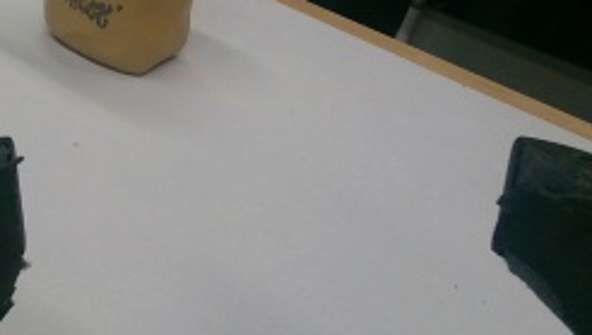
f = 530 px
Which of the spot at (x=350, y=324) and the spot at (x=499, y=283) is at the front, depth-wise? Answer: the spot at (x=350, y=324)
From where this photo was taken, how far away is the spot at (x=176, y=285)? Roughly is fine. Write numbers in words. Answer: one hundred eighty-six millimetres
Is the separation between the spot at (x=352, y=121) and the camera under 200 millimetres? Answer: no
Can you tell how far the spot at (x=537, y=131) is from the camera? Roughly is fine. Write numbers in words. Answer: four hundred one millimetres
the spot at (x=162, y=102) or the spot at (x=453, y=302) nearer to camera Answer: the spot at (x=453, y=302)
